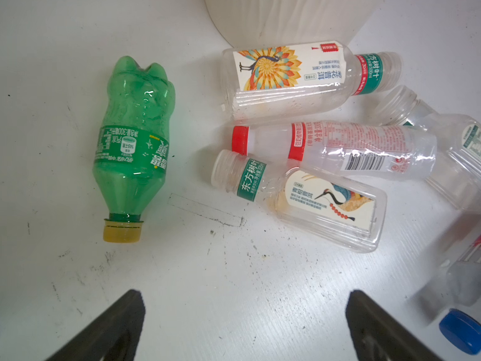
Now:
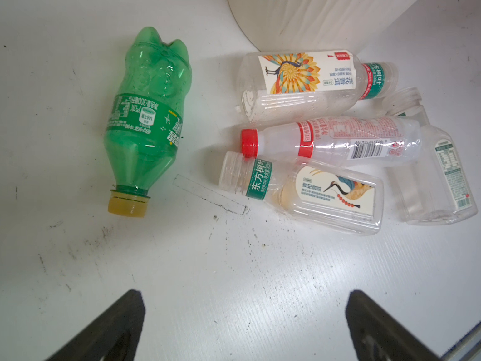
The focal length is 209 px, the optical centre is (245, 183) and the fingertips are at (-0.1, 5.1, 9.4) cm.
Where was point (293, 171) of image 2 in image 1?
[285, 175]
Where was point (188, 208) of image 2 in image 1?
[184, 226]
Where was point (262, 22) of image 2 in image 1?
[238, 23]
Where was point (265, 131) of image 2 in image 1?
[257, 130]
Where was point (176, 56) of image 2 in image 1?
[156, 78]
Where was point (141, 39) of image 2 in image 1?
[119, 69]
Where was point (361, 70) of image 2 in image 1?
[353, 61]
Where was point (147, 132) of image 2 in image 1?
[129, 161]
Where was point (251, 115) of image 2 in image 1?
[235, 113]
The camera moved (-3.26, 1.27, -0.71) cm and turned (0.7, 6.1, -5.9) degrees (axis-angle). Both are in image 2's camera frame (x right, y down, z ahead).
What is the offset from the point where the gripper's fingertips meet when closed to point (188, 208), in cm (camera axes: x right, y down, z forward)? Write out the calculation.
Same point in image 1: (184, 226)
Lens distortion: small
Without the rotation = (184, 226) rotated by (-0.7, -6.1, 5.9) degrees = (154, 222)
Parallax in x = 154 - 188 = -34 px
Pixels from centre = 154 - 245 = -91 px
Depth = (focal length * move right - pixels from centre * move ahead) / parallax = (209 * (-3.26) - (-91) * (-0.71)) / (-34) = (-681.34 - 64.61) / (-34) = -745.95 / (-34) = 21.9 cm
Right of the camera: about -6.0 cm
Down from the camera: about 2.4 cm
From the fingertips = (right, down, depth) - fingertips = (-6.0, 2.4, 21.9) - (-0.1, 5.1, 9.4) = (-5.9, -2.7, 12.5) cm
Would the fingertips close on that exact spot? no
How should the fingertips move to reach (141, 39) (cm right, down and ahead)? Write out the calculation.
Same point in image 1: (119, 69)
Lens distortion: small
Without the rotation = (119, 69) rotated by (-0.7, -6.1, 5.9) degrees = (101, 50)
Parallax in x = 101 - 141 = -40 px
Pixels from centre = 101 - 245 = -144 px
Depth = (focal length * move right - pixels from centre * move ahead) / parallax = (209 * (-3.26) - (-144) * (-0.71)) / (-40) = (-681.34 - 102.24) / (-40) = -783.58 / (-40) = 19.6 cm
Right of the camera: about -9.8 cm
Down from the camera: about -12.6 cm
From the fingertips = (right, down, depth) - fingertips = (-9.8, -12.6, 19.6) - (-0.1, 5.1, 9.4) = (-9.7, -17.7, 10.2) cm
Would the fingertips close on that exact spot? no
